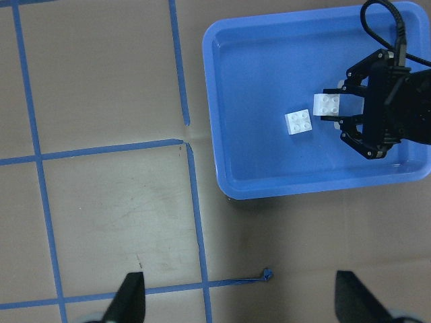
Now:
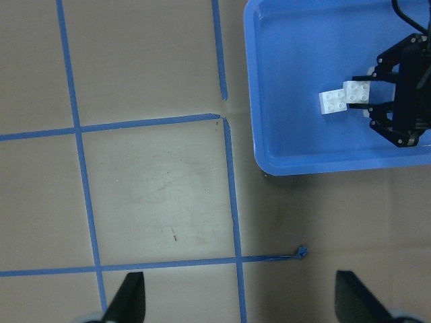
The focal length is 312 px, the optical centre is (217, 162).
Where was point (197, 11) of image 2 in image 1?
[158, 39]
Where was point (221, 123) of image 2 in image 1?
[185, 148]
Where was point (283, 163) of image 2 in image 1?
[245, 187]
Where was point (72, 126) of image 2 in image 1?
[32, 153]
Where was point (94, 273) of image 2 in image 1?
[57, 305]
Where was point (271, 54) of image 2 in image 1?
[231, 81]
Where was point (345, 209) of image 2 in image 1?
[308, 230]
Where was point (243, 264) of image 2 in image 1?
[210, 289]
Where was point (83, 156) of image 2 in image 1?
[44, 184]
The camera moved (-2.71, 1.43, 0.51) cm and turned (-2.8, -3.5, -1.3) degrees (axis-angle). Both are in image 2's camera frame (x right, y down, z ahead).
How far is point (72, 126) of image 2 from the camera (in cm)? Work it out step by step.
Match in image 1: (32, 153)
Lens distortion: small
With the camera's turn undone = (32, 153) rotated by (2.8, 3.5, 1.3) degrees = (57, 134)
Parallax in x = 57 − 72 = -15 px
Pixels from centre = 57 − 217 = -160 px
Depth = (focal length × move right − pixels from centre × move ahead) ÷ parallax = (312 × (-2.71) − (-160) × 0.51) ÷ (-15) = (-845.52 − (-81.6)) ÷ (-15) = -763.92 ÷ (-15) = 50.9 cm
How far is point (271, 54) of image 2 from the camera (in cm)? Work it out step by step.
Match in image 1: (231, 81)
Lens distortion: small
With the camera's turn undone = (231, 81) rotated by (2.8, 3.5, 1.3) degrees = (253, 65)
Parallax in x = 253 − 271 = -18 px
Pixels from centre = 253 − 217 = 36 px
Depth = (focal length × move right − pixels from centre × move ahead) ÷ parallax = (312 × (-2.71) − 36 × 0.51) ÷ (-18) = (-845.52 − 18.36) ÷ (-18) = -863.88 ÷ (-18) = 48.0 cm
